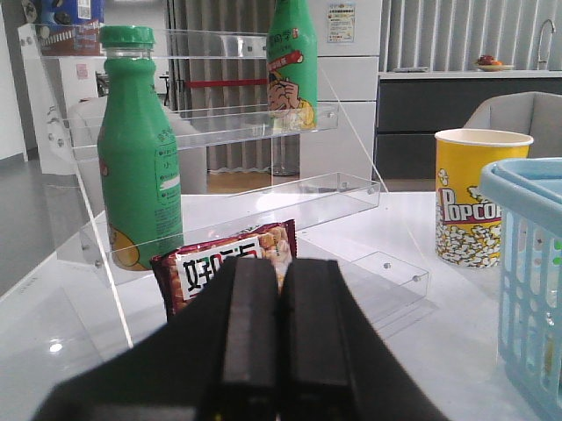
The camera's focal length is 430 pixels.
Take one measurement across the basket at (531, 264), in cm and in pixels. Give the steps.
Physical size ≈ 20.2 cm
Opposite edges: (520, 159), (520, 391)
Size in the image = 391 - 159 = 232 px
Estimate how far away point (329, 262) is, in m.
0.108
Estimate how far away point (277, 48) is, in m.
0.531
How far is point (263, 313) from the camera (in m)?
0.087
